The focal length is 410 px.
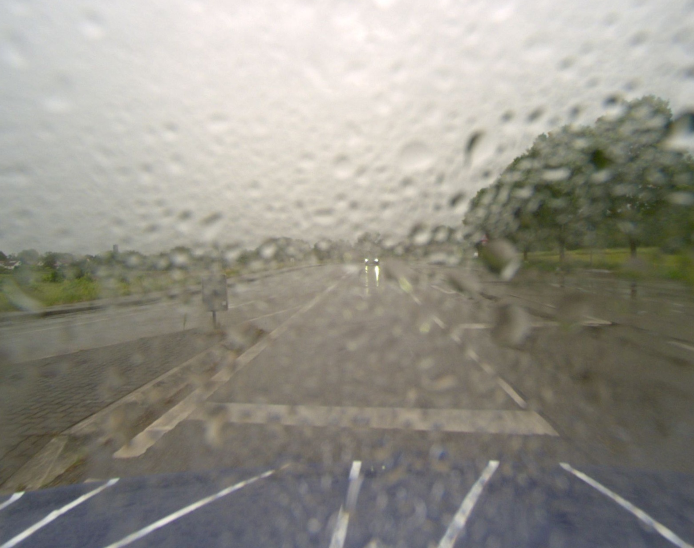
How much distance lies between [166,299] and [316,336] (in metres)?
12.8

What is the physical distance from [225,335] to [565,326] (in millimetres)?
7037

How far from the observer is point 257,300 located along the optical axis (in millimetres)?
16561

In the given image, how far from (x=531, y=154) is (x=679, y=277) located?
1990 centimetres

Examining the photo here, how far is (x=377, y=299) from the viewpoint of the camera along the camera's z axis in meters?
14.7

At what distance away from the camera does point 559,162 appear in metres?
32.8

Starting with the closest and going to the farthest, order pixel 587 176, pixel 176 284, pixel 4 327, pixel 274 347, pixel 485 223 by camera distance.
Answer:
pixel 274 347 → pixel 4 327 → pixel 176 284 → pixel 587 176 → pixel 485 223

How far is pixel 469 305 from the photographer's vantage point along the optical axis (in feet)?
38.8

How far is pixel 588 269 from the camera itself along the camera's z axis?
29.2m

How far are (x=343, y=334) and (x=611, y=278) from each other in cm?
1905

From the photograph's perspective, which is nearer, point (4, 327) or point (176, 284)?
point (4, 327)

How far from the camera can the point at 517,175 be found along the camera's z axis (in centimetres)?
3658

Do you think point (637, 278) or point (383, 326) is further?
point (637, 278)

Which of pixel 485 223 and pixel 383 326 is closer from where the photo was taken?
pixel 383 326

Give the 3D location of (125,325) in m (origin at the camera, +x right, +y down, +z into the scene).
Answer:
(-6.23, 1.44, 11.68)

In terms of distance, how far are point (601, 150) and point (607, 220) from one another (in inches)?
390

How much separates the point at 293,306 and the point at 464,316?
5.93m

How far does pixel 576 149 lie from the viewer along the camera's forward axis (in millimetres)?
27384

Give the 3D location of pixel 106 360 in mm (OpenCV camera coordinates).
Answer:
(-3854, 1374, 6689)

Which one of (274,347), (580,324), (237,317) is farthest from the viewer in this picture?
(237,317)

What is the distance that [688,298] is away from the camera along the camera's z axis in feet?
58.1

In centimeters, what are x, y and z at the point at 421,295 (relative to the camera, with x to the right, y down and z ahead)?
(279, 78, 1502)

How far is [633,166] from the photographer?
22.7 metres
